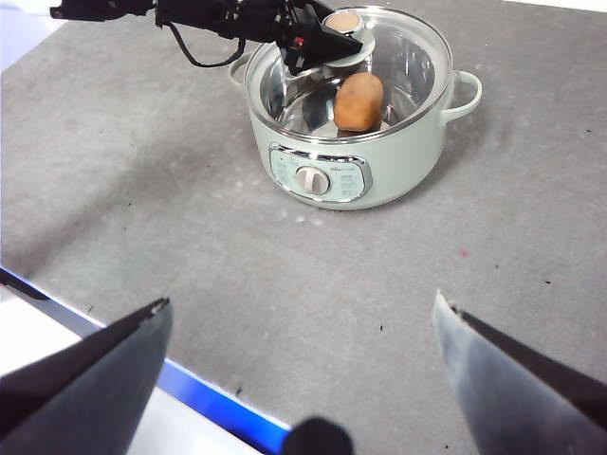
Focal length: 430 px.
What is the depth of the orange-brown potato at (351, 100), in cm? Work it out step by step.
True size ≈ 5.8 cm
Edge pixels: (334, 99), (381, 103)
Size in pixels = √((381 − 334)² + (103 − 99)²) = 47 px
Distance = focal length × true size / size in pixels = 430 × 5.8 / 47 = 53.1 cm
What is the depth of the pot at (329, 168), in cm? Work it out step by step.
True size ≈ 23.2 cm
Edge pixels: (259, 152), (451, 68)
Size in pixels = √((451 − 259)² + (152 − 68)²) = 210 px
Distance = focal length × true size / size in pixels = 430 × 23.2 / 210 = 47.5 cm
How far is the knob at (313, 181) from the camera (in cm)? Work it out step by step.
True size ≈ 3.9 cm
Edge pixels: (300, 168), (324, 192)
Size in pixels = √((324 − 300)² + (192 − 168)²) = 34 px
Distance = focal length × true size / size in pixels = 430 × 3.9 / 34 = 49.3 cm
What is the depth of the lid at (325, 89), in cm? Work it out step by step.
True size ≈ 22.7 cm
Edge pixels: (260, 118), (442, 38)
Size in pixels = √((442 − 260)² + (118 − 38)²) = 199 px
Distance = focal length × true size / size in pixels = 430 × 22.7 / 199 = 49.1 cm
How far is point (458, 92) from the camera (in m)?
0.476
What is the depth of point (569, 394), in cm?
8.1
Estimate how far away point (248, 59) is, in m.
0.552
